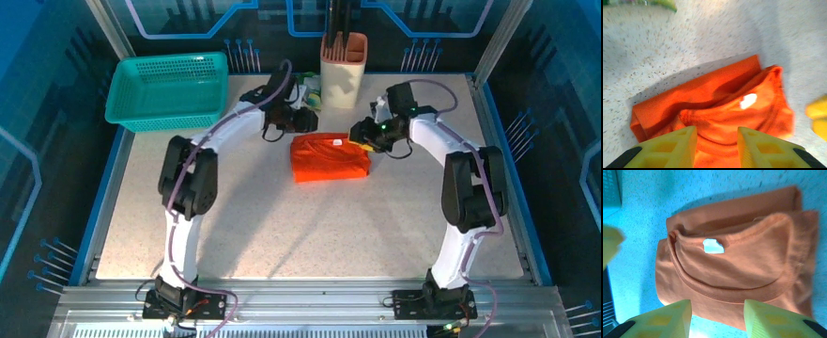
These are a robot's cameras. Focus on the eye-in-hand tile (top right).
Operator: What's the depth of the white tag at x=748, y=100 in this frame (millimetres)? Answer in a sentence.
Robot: Along the camera's viewing axis, the white tag at x=748, y=100 is 180 mm out.
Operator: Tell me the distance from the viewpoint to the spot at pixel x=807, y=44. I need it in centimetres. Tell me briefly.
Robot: The depth of the spot at pixel x=807, y=44 is 31.7 cm.
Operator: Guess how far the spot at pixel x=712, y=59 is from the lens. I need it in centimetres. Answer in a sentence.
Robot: Measured from the camera, the spot at pixel x=712, y=59 is 20.7 cm away.
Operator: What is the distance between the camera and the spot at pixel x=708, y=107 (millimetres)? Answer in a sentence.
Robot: The spot at pixel x=708, y=107 is at a depth of 171 mm.
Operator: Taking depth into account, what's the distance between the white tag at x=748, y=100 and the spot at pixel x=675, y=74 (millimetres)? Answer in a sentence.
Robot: The actual distance between the white tag at x=748, y=100 and the spot at pixel x=675, y=74 is close to 103 mm.
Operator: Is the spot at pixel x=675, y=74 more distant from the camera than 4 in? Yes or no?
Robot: yes
